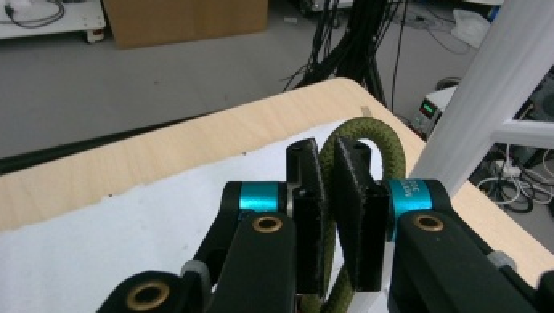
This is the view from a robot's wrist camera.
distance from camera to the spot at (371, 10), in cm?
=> 108.7 cm
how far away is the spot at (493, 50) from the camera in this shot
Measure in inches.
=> 4.0 in
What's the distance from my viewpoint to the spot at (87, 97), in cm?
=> 139.3 cm
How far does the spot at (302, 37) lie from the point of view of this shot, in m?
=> 1.879 m
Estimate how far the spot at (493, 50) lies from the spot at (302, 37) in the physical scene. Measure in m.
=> 1.882 m
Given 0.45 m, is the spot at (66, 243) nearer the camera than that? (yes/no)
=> yes
